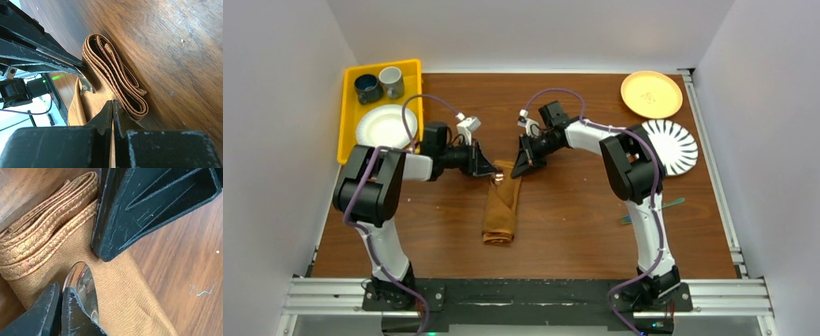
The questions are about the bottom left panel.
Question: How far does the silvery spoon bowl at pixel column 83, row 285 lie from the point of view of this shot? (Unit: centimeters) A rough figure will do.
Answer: 16 cm.

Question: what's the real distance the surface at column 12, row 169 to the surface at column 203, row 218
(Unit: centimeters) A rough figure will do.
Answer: 22 cm.

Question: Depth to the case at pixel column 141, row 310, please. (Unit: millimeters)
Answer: 214 mm.

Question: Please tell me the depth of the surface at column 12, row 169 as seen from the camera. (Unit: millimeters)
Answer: 158 mm.

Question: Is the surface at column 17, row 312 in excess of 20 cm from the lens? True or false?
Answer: False.

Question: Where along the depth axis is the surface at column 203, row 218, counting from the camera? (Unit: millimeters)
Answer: 321 mm.

